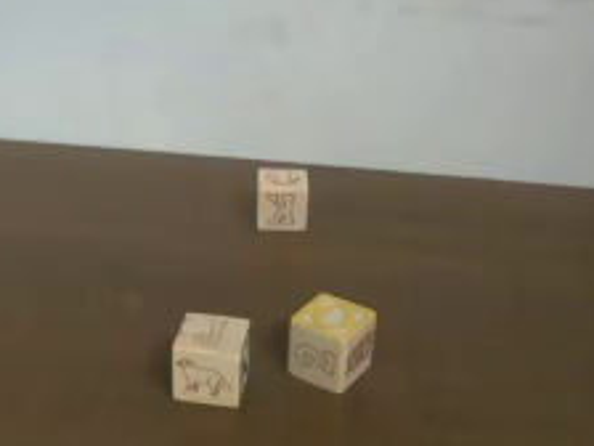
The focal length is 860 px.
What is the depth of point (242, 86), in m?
0.61
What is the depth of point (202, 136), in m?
0.64
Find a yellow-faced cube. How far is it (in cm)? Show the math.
Position in the image: (330, 335)
Endpoints: (289, 328), (369, 355)
Size in pixels = √((369 − 289)² + (355 − 328)²) = 84 px
Actual size ≈ 4.0 cm
Depth = focal length × actual size / size in pixels = 860 × 4.0 / 84 = 41.0 cm
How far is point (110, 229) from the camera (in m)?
0.54
